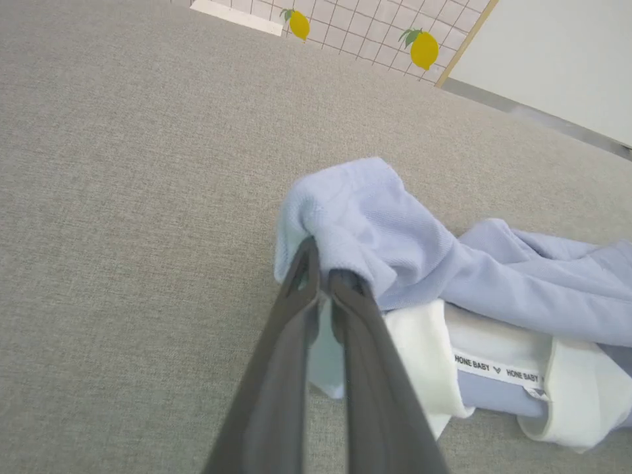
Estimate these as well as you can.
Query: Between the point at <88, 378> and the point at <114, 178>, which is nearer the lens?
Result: The point at <88, 378>
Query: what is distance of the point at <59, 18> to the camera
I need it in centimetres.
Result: Roughly 28.9 cm
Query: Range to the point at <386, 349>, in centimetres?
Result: Roughly 6.8 cm
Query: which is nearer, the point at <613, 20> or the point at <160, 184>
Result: The point at <160, 184>
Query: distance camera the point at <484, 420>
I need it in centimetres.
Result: Roughly 21.0 cm
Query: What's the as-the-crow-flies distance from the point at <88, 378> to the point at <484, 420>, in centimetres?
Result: Roughly 23.6 cm
